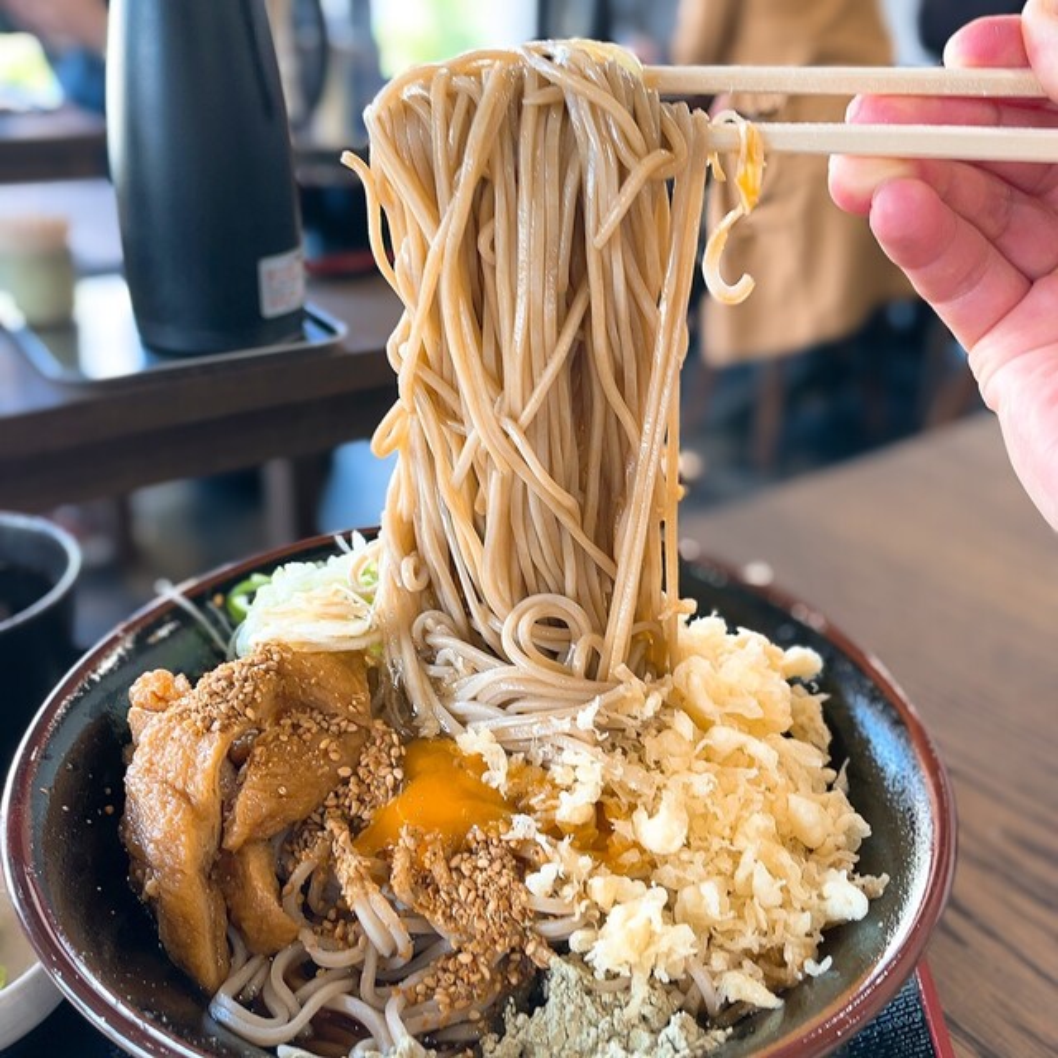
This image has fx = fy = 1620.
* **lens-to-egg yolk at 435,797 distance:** 36 centimeters
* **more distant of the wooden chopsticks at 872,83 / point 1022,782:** point 1022,782
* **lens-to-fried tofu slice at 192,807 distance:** 34 centimeters
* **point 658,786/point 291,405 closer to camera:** point 658,786
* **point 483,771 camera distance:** 36 centimeters
